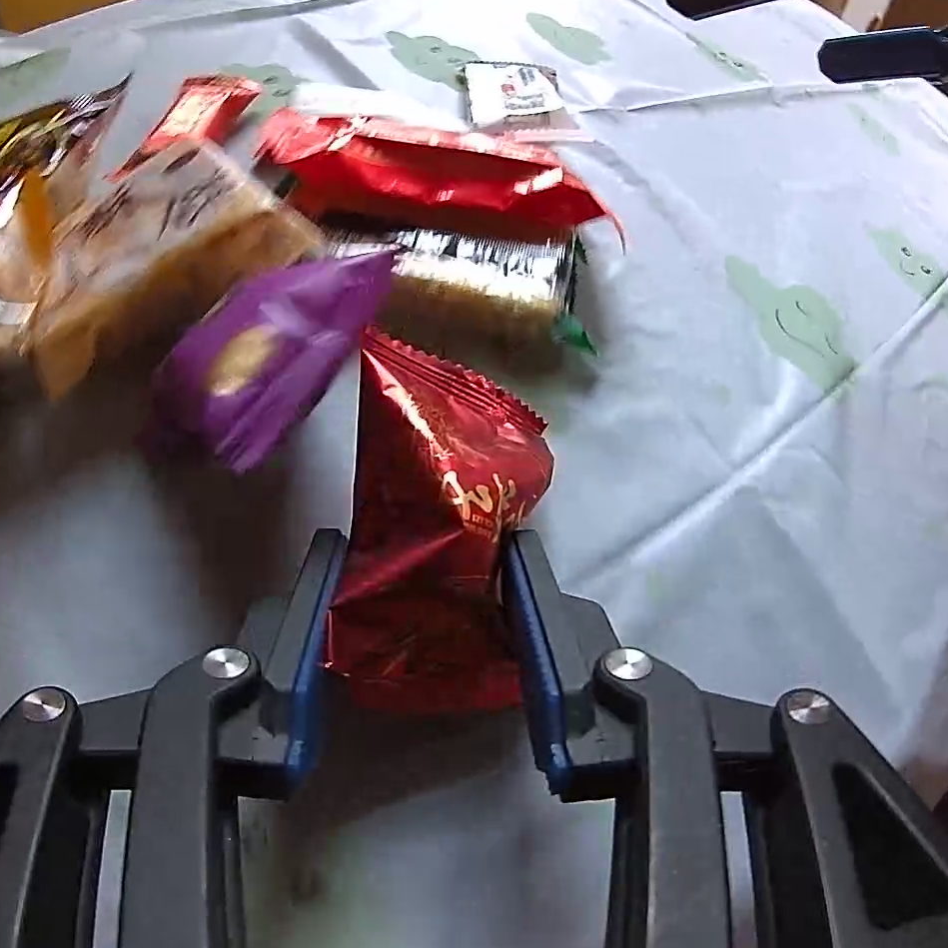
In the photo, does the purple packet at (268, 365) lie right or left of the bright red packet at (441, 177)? Left
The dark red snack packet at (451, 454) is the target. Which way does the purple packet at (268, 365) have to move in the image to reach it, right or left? Right
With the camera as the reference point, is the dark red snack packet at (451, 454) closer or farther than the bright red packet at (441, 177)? Closer
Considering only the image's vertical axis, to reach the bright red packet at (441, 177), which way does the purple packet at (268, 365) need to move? Up
